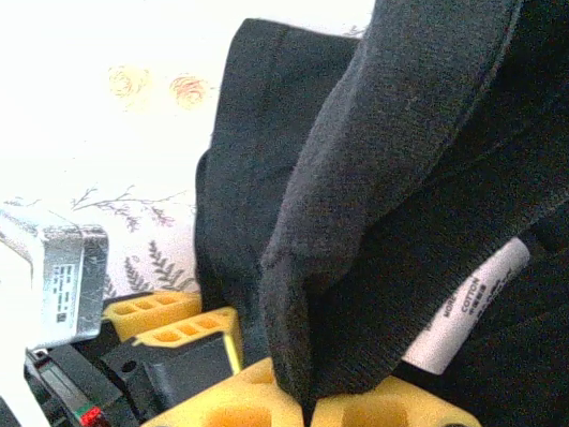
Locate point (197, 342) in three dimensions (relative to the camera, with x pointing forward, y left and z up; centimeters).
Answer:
(18.4, 3.8, -5.6)

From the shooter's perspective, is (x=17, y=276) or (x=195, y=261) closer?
(x=17, y=276)

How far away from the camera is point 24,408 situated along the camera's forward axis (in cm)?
15.8

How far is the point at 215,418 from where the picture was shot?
2.72 inches

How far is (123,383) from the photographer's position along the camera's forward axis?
6.45 inches

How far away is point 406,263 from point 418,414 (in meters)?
0.025

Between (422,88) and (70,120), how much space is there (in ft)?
0.801

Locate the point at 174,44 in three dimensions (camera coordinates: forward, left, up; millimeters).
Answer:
(240, 63, 96)

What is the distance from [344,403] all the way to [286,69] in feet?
0.573

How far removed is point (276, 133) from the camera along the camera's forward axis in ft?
0.694

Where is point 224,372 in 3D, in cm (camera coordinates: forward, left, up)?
(19.3, 2.8, -7.4)

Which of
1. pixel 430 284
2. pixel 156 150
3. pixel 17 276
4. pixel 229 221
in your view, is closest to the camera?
pixel 430 284

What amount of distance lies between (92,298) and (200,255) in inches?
3.28

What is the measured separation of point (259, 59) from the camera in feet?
0.696

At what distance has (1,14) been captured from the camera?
261mm

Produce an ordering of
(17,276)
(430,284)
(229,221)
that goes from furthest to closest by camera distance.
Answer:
(229,221), (17,276), (430,284)

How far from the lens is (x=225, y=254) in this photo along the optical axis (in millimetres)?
220

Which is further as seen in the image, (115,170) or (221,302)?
(115,170)

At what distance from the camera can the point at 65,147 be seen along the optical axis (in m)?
0.258

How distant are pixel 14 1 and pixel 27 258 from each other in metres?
0.205

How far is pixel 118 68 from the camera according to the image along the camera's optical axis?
0.813 ft

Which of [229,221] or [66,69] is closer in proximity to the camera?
[229,221]

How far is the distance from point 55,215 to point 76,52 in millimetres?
146
